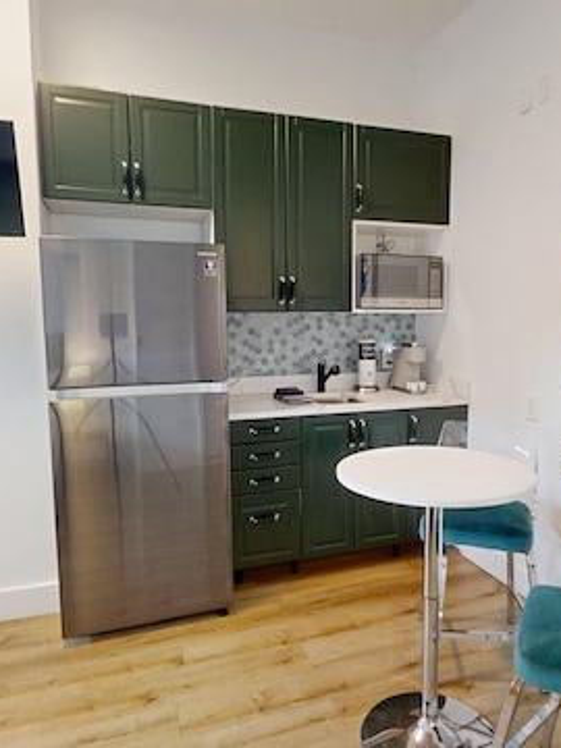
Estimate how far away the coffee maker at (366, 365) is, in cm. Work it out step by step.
Edge pixels: (367, 339), (367, 391)
Real size ≈ 32.2 cm
Apparent size = 391 − 339 = 52 px
Focal length ≈ 540 px
Distance = focal length × real size / apparent size = 540 × 32.2 / 52 = 334.4 cm
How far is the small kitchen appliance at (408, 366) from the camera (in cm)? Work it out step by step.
Edge pixels: (404, 344), (404, 389)
Real size ≈ 28.7 cm
Apparent size = 389 − 344 = 45 px
Distance = focal length × real size / apparent size = 540 × 28.7 / 45 = 344.4 cm
